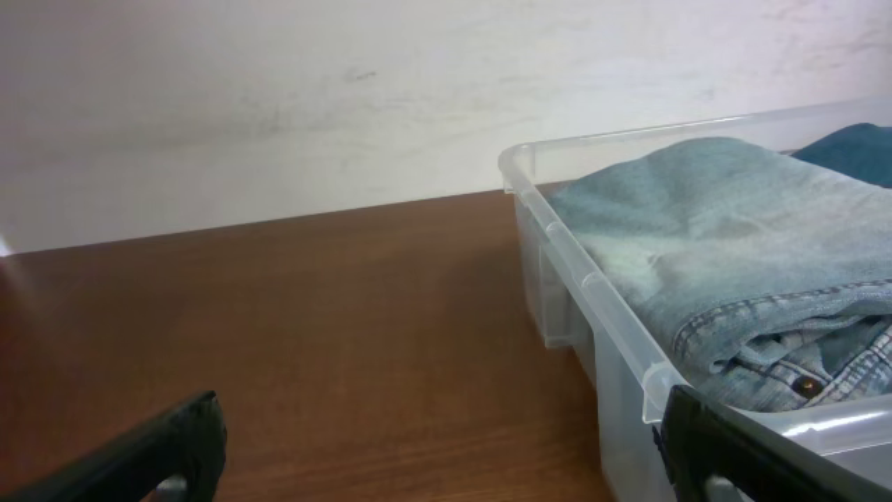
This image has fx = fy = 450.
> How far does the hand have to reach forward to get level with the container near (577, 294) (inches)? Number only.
4.1
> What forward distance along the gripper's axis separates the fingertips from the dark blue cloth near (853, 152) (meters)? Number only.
0.269
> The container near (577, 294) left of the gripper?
No.
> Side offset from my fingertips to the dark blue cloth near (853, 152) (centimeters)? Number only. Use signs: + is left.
-30.9
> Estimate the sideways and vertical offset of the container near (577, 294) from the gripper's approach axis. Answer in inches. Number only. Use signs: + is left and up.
-2.3, -1.3
